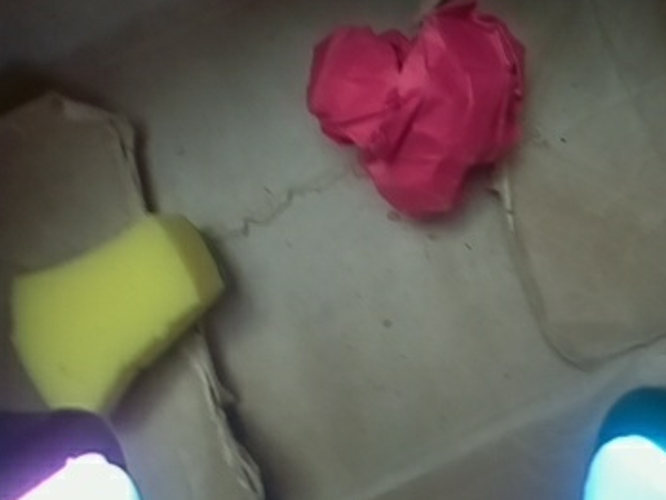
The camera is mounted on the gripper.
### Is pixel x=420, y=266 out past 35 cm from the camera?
No

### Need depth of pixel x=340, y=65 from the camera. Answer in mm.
About 155 mm

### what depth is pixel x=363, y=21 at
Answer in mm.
About 190 mm

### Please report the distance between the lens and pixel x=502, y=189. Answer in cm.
About 19.1 cm

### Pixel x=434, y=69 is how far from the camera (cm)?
About 14.4 cm

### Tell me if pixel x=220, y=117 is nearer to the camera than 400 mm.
Yes

